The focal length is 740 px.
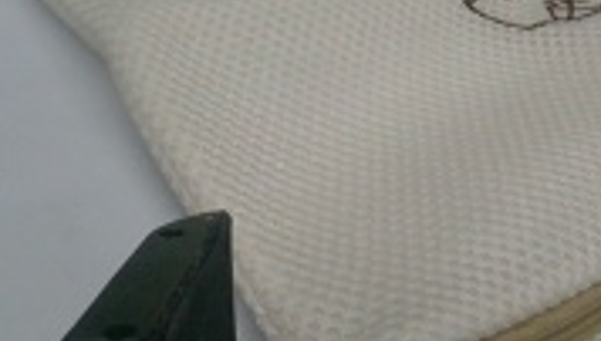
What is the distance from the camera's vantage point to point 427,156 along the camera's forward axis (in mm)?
201

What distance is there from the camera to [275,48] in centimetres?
22.4

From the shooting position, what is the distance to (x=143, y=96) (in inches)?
8.17

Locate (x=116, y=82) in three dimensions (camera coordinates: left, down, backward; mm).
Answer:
(52, -25, -216)

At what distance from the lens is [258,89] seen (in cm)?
21.3

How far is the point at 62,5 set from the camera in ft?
0.776

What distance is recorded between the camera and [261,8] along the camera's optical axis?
0.767ft

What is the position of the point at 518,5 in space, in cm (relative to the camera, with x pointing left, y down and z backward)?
(-7.7, -5.8, -25.6)

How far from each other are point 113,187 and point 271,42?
6.8 centimetres

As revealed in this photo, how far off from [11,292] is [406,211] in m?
0.095

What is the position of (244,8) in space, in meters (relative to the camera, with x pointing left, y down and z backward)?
(0.016, -0.050, -0.232)

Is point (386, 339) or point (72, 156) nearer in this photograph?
point (386, 339)

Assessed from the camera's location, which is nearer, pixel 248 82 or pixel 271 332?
pixel 271 332

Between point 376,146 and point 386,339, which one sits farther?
point 376,146

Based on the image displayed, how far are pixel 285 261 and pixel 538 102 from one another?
0.099 m

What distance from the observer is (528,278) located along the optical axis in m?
0.170

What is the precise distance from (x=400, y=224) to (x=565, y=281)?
4.2 centimetres

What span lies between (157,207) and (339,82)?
6.7 centimetres

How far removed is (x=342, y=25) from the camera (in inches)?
9.24

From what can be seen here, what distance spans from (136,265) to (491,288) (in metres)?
0.104

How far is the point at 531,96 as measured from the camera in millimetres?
222
